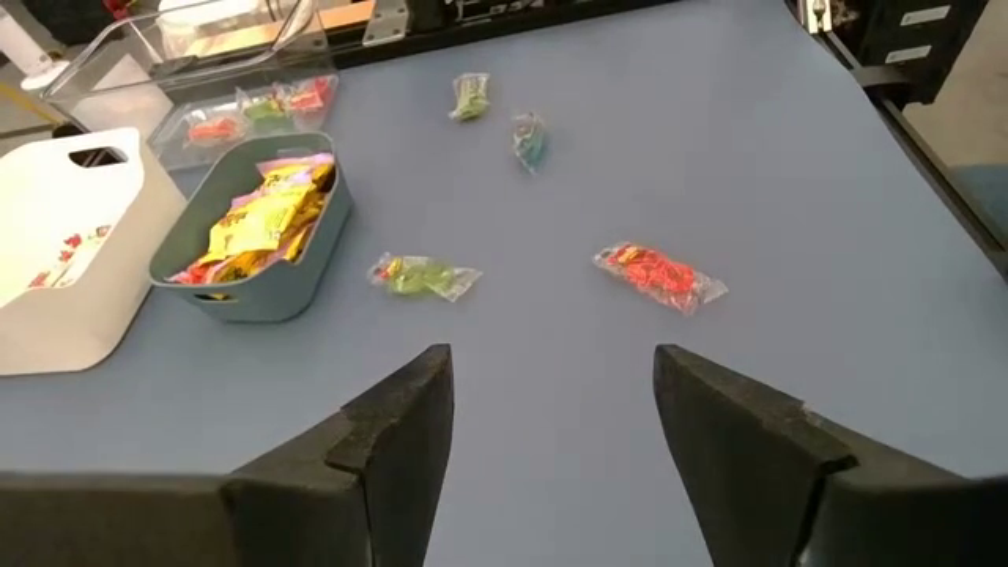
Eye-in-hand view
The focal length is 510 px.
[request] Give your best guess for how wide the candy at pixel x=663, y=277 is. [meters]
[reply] About 0.028 meters across.
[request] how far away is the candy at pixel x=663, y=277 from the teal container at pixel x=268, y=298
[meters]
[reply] About 0.263 meters apart.
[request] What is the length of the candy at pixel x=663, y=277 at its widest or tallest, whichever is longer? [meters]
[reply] It comes to about 0.077 meters.
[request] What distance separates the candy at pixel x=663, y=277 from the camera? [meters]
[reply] The depth is 0.323 meters.
